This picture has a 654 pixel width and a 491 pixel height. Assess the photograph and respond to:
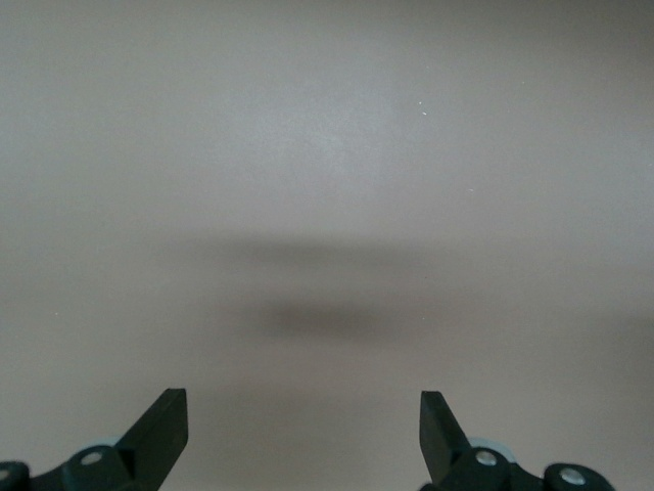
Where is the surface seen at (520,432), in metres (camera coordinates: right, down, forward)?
(0.241, 0.229, 0.498)

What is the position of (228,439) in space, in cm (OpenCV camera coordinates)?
(-12.7, 23.6, 49.5)

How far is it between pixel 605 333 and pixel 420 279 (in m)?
0.239

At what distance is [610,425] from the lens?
498 millimetres

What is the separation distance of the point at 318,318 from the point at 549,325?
0.919ft

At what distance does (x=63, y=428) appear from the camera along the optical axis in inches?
19.29

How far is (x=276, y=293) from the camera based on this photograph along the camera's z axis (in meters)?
0.466

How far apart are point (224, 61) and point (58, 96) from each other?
18.5 centimetres

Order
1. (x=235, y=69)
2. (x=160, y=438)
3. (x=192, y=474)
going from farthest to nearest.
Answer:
1. (x=192, y=474)
2. (x=235, y=69)
3. (x=160, y=438)

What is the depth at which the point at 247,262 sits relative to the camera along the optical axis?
0.460 m

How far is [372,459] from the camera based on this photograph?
1.646 feet

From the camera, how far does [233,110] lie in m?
0.434

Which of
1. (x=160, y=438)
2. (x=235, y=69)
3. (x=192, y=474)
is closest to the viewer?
(x=160, y=438)

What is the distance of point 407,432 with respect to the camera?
517 mm

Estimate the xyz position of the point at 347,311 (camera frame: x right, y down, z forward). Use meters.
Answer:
(0.021, 0.072, 0.472)

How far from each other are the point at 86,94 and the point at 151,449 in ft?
1.466

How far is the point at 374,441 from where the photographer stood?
0.498 m

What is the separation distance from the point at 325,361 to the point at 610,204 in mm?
381

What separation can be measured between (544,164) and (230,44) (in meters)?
0.372

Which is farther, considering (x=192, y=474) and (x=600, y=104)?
(x=192, y=474)

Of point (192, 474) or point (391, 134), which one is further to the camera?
point (192, 474)

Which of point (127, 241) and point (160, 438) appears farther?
point (127, 241)

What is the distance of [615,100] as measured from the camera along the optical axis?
1.442 ft
